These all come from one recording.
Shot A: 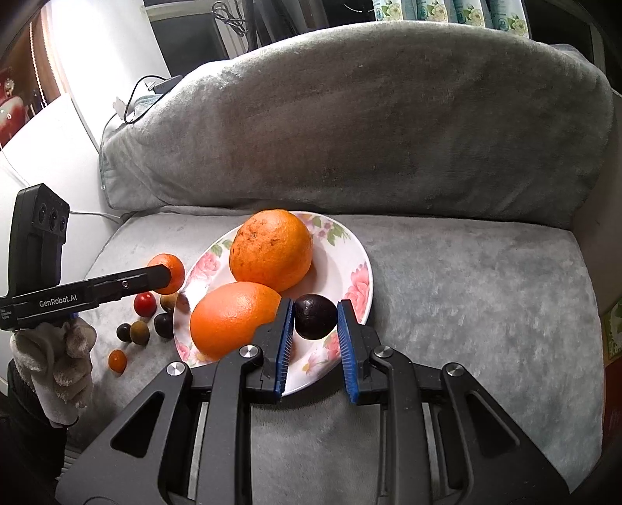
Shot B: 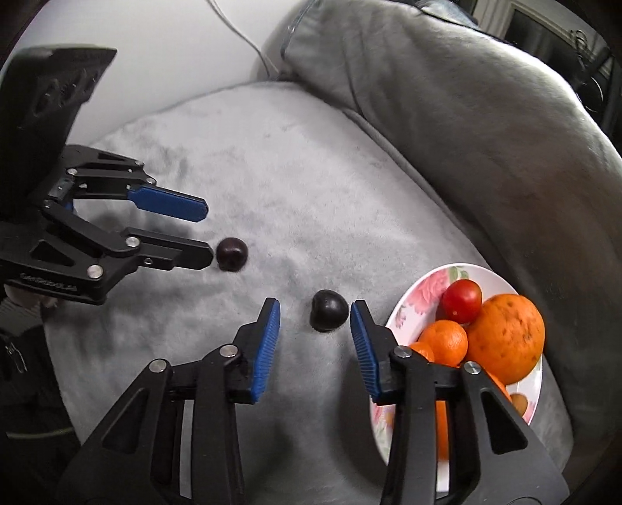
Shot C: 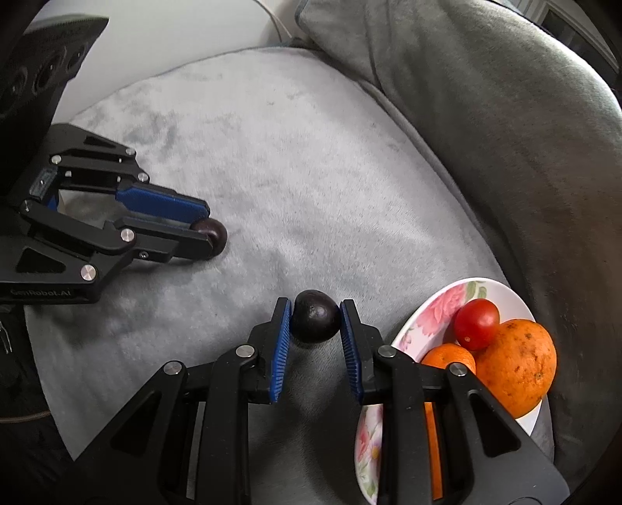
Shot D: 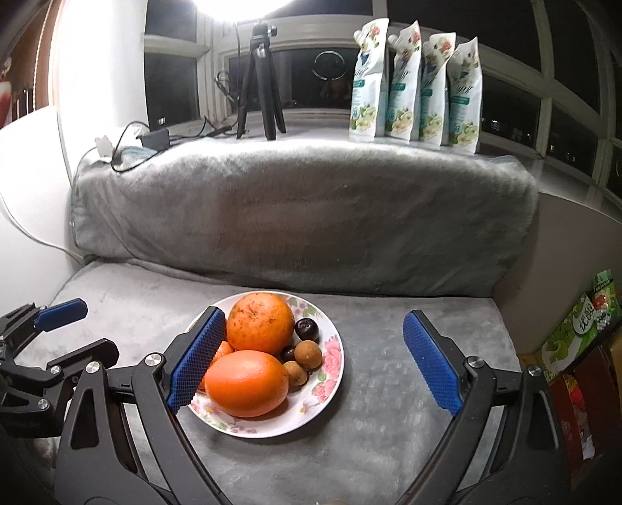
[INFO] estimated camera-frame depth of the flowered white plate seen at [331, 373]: 0.206 m.
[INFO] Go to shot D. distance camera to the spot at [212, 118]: 0.898 m.
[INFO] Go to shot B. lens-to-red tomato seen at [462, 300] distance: 0.138 m.
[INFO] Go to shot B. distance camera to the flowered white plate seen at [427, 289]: 0.154 m.
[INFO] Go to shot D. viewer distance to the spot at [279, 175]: 0.253 m.
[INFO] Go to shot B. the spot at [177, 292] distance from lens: 0.154 m.
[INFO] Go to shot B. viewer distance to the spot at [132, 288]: 0.147 m.
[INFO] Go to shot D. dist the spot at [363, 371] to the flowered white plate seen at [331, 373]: 0.045 m.
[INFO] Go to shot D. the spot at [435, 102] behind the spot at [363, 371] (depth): 0.092 m.
